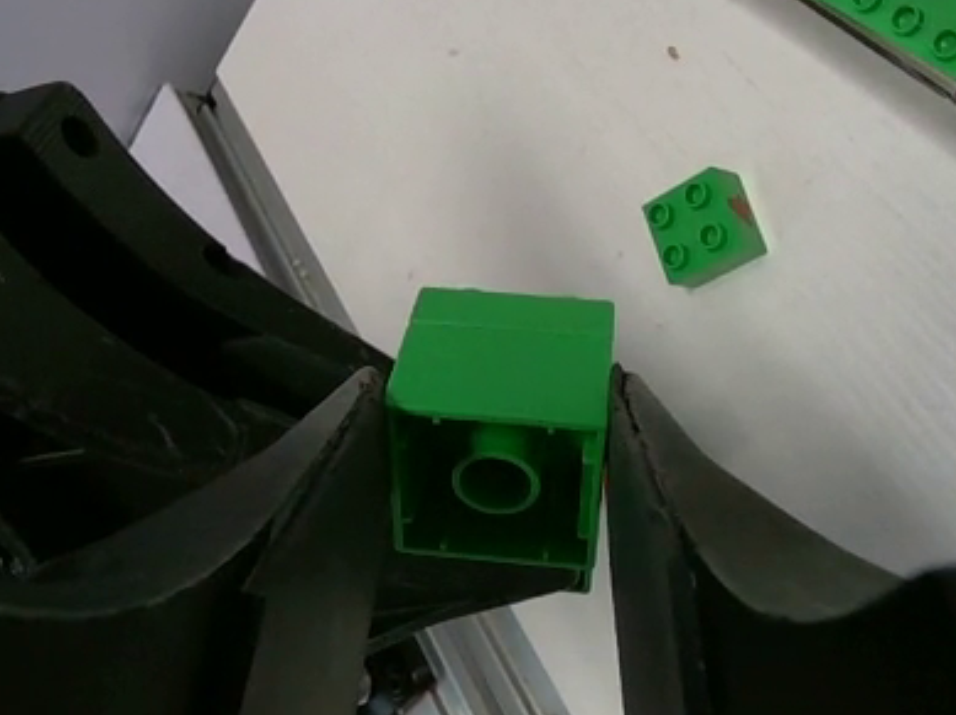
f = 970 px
**Question:** Reading the image from its left edge, does the small green lego located at (500, 384) come later than the small green brick located at (706, 234)?
**Answer:** No

**Question:** With x growing to the right, is centre_x minus the small green brick located at (706, 234)'s x greater than zero?
**Answer:** No

**Question:** In OpenGL-style texture coordinates with v = 0 at the bottom of the image, which has the greater v, the small green lego located at (500, 384) or the small green brick located at (706, 234)?
**Answer:** The small green brick

**Question:** If a depth map placed the small green brick located at (706, 234) at the distance where the small green lego located at (500, 384) really is, would the mapped distance for the small green brick located at (706, 234) be too high or too low?
**Answer:** Too low

